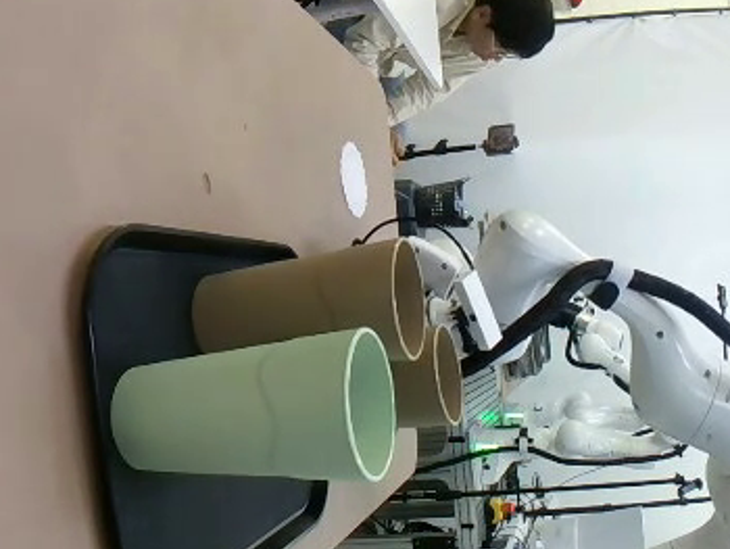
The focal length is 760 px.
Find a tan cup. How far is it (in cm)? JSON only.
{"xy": [353, 287], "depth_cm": 49.4}
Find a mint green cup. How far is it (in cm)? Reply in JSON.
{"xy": [303, 406], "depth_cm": 38.5}
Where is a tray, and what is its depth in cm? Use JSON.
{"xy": [192, 535], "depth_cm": 51.0}
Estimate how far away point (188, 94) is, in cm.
52.1
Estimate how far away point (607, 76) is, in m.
3.295
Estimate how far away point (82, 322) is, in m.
0.400
